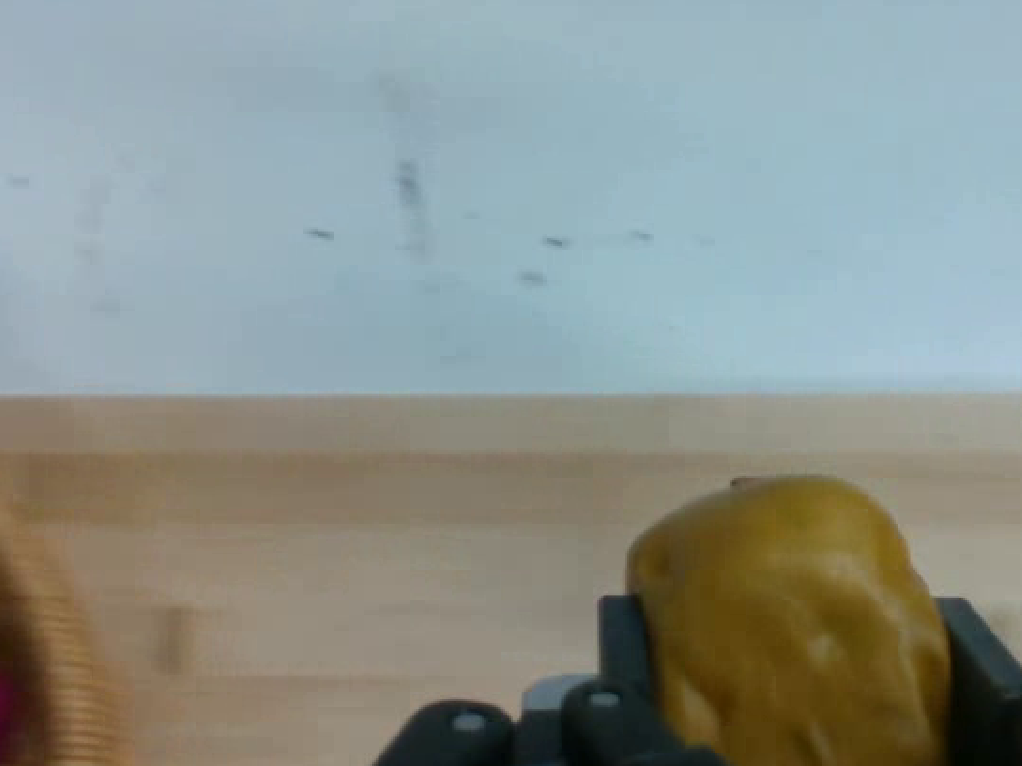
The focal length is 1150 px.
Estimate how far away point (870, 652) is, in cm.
15.4
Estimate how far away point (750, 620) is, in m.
0.155
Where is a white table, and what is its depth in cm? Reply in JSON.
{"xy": [593, 181], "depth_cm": 41.3}
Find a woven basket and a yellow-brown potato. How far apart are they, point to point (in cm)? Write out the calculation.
Woven basket: at (50, 715), depth ≈ 27.7 cm
Yellow-brown potato: at (801, 648), depth ≈ 15.3 cm
Offset across the image ≈ 16.1 cm
Depth offset = 27.7 - 15.3 = 12.4 cm
Total distance = √(offset across the image² + depth offset²) = √(16.1² + 12.4²) = 20.3 cm
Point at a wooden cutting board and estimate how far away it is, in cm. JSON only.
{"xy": [367, 564], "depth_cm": 37.0}
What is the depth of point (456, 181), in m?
0.416
